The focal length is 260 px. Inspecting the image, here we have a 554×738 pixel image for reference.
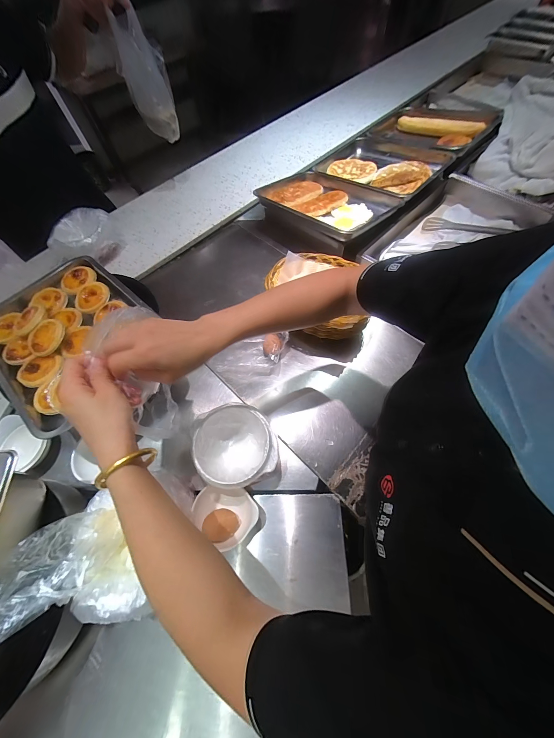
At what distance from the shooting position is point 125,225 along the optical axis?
79.8cm

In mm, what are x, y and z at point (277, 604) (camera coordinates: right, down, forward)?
(1, 358, 400)

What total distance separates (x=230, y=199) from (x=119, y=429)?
0.827 metres

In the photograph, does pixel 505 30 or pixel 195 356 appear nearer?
pixel 195 356

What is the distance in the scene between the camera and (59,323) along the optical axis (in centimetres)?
47.7

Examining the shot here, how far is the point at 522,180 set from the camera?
0.809 meters

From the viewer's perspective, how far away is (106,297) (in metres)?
0.522

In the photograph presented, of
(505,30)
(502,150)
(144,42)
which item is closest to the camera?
(144,42)

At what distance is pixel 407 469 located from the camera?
0.244 metres

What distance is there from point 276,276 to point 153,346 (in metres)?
0.358

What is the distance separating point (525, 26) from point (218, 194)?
5.496 ft

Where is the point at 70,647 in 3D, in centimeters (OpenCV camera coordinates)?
(-31.6, 42.6, 40.2)

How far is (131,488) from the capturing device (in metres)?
0.260

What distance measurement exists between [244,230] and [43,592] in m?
0.875

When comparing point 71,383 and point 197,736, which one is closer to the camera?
point 71,383

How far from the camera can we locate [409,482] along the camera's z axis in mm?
237

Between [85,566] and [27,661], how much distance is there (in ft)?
0.663

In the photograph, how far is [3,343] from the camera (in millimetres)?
500

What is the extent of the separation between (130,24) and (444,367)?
0.985 metres

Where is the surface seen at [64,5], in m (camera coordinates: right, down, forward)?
(-0.483, -0.827, 0.598)

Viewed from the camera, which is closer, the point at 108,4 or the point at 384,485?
the point at 384,485

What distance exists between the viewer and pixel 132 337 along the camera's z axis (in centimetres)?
29.6

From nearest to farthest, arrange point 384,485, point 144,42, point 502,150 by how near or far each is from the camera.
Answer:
point 384,485, point 144,42, point 502,150
